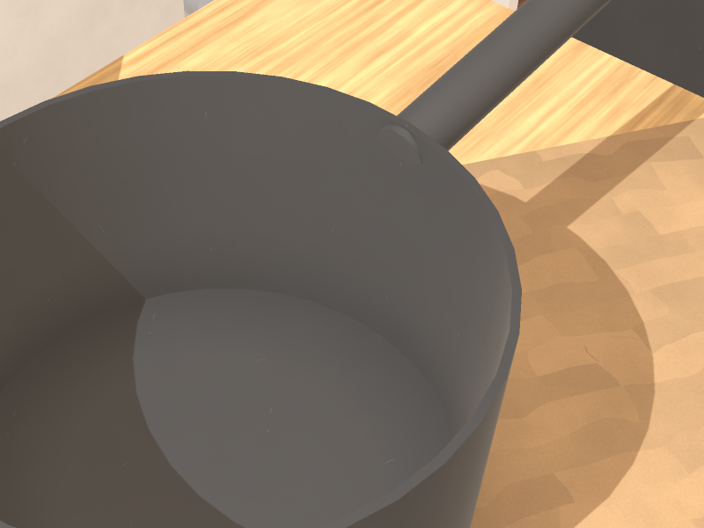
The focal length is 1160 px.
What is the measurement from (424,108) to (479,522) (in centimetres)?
15.3

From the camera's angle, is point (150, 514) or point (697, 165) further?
point (697, 165)

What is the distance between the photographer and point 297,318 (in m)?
0.488

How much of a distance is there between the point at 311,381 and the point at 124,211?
10.0 cm

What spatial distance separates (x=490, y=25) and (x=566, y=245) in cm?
17.3

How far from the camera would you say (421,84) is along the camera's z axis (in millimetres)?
608

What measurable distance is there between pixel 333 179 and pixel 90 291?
0.114 meters

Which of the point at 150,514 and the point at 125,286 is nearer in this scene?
the point at 150,514

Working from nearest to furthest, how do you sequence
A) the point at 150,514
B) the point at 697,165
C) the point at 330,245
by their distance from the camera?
the point at 150,514 < the point at 330,245 < the point at 697,165

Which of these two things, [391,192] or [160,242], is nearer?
[391,192]

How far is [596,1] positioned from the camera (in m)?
0.443

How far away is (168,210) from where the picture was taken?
462 millimetres

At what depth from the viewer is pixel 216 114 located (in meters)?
0.432

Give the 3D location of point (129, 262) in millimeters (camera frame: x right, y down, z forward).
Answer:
(-91, -1, 474)

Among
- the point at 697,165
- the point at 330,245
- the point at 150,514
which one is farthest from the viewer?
the point at 697,165

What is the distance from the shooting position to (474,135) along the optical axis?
1.905ft

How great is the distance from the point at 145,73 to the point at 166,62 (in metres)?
0.014

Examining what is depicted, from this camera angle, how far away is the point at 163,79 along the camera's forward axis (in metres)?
0.418

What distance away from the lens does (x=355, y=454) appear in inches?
17.37

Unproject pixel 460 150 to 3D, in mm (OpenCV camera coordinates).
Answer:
(54, -56, 572)

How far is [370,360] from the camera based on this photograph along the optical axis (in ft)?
1.552

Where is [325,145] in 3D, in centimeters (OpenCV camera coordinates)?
(-1.0, -4.4, 43.2)

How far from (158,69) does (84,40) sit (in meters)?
0.228
